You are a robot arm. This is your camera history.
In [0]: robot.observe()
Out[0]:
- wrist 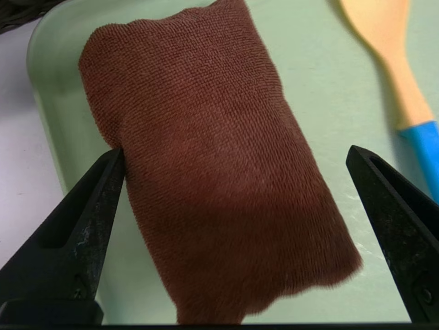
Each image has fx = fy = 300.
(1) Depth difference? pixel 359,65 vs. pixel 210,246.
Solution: around 0.061 m
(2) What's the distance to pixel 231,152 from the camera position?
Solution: around 0.111 m
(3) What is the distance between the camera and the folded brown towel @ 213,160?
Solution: around 0.110 m
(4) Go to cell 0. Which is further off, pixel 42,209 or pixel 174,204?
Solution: pixel 42,209
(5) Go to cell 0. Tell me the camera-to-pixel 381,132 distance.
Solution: around 0.171 m
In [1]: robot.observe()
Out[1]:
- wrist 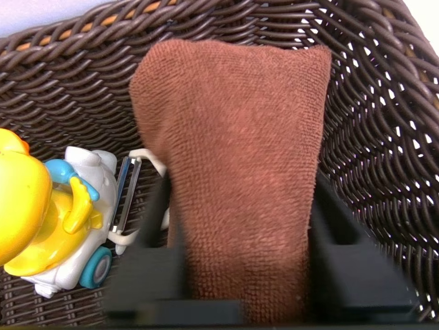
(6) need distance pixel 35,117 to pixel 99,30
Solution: around 0.072 m
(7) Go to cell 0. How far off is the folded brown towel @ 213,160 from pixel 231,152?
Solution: around 0.007 m
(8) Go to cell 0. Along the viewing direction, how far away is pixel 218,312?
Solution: around 0.110 m
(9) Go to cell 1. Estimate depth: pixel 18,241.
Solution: around 0.114 m
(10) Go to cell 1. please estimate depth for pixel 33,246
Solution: around 0.144 m
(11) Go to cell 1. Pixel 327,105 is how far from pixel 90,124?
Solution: around 0.148 m
